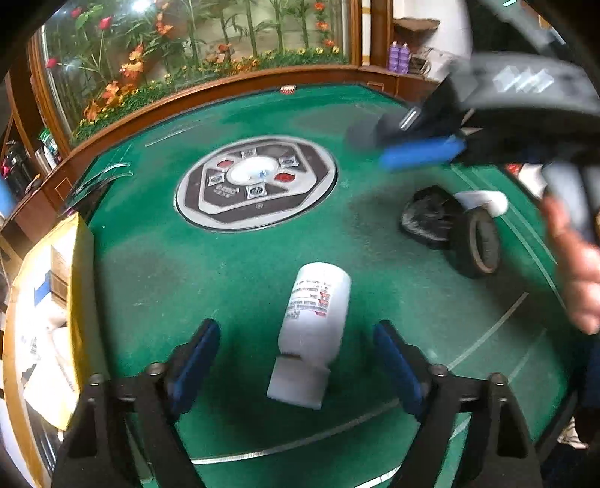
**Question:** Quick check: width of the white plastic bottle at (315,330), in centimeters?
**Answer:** About 3.3 cm, judging by the image.

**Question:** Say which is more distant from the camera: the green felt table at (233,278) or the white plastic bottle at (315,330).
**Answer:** Probably the green felt table.

